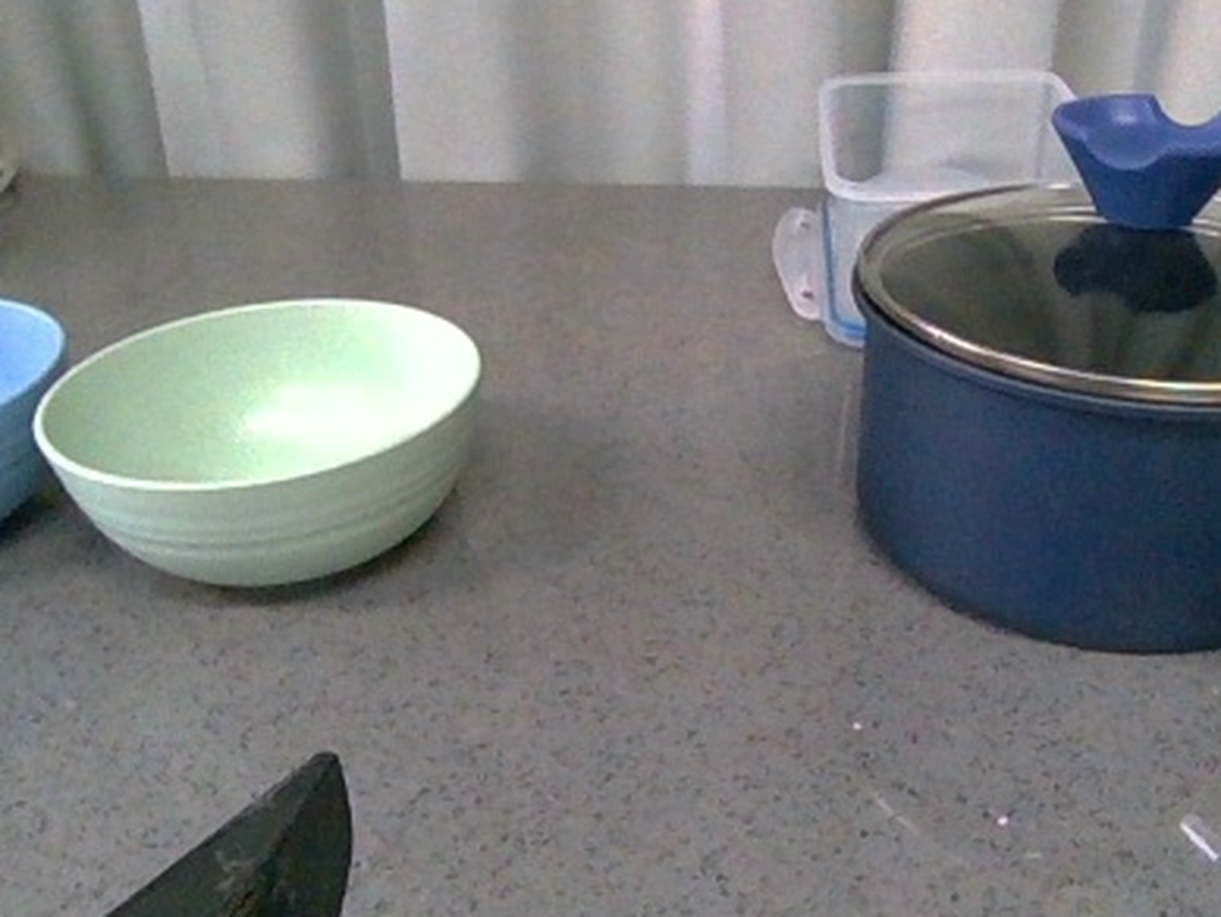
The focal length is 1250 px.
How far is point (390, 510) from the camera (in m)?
0.38
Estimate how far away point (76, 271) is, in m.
0.65
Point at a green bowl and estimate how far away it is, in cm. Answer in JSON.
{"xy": [265, 434], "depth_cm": 45.6}
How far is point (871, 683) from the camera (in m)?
0.36
